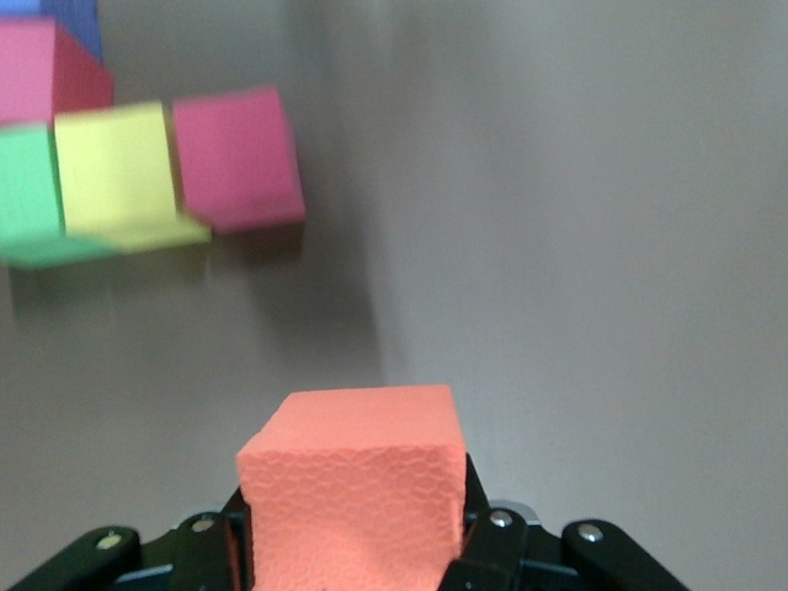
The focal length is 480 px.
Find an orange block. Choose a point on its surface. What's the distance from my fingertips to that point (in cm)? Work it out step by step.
Where the fingertips would meet: pixel (365, 470), depth ≈ 16.4 cm
Orange block: pixel (351, 474), depth ≈ 11.6 cm
Ahead = object depth − fingertip depth = 11.6 − 16.4 = -4.8 cm
Right of the fingertips ≈ 0.0 cm
Down from the fingertips ≈ -1.6 cm
Straight-line distance = √(ahead² + right² + down²) = √((-4.8)² + 0.0² + (-1.6)²) = 5.1 cm
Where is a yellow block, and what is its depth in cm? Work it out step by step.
Position in the image: (116, 153)
Edges: (61, 188), (177, 172)
Span in pixels = √((177 − 61)² + (188 − 172)²) = 117 px
Actual span ≈ 6.0 cm
Depth = focal length × actual span ÷ span in pixels = 480 × 6.0 ÷ 117 = 24.6 cm
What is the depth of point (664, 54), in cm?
33.2
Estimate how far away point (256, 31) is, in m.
0.33
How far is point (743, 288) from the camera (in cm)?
32.4
